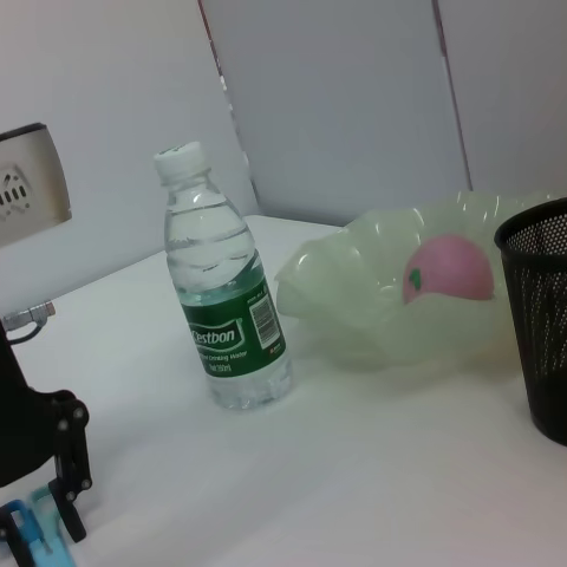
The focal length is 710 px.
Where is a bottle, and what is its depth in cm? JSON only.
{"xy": [214, 259], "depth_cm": 44.0}
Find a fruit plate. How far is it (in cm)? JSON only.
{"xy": [339, 284], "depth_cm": 57.5}
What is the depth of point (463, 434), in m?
0.391
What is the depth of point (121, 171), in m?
0.900
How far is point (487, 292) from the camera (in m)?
0.501
